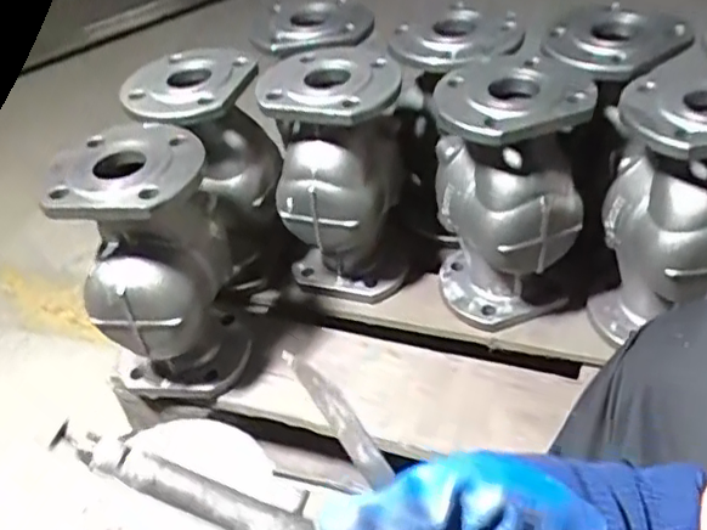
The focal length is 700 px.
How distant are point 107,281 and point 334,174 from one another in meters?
0.268

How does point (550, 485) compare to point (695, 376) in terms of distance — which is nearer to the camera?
point (550, 485)

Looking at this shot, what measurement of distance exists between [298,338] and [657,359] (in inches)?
20.82

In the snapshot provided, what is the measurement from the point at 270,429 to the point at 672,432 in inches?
19.47

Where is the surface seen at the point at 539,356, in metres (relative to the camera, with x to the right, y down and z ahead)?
(0.220, 0.108, 0.827)

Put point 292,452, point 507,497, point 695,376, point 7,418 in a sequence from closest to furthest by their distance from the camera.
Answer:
point 507,497 → point 695,376 → point 292,452 → point 7,418

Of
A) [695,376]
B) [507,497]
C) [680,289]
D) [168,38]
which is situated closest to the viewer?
[507,497]

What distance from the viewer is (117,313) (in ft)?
2.265

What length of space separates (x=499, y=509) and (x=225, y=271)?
0.595 meters

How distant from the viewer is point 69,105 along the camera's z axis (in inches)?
59.09

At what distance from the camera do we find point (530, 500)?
0.265 meters

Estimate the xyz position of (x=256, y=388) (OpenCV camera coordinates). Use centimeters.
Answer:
(-11.2, 14.3, 81.1)

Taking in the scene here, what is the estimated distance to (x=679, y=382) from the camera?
15.48 inches

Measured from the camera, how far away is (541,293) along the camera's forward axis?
33.52 inches

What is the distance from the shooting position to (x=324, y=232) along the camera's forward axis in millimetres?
820

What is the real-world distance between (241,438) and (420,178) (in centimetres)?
46.3

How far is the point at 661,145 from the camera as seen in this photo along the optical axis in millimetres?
626

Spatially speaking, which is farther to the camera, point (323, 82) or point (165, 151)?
point (323, 82)

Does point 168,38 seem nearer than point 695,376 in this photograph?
No

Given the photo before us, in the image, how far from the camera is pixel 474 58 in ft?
2.264

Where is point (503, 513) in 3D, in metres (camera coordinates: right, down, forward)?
(0.056, 0.092, 0.260)

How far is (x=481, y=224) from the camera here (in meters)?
0.767

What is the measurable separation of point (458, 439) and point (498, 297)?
196 millimetres
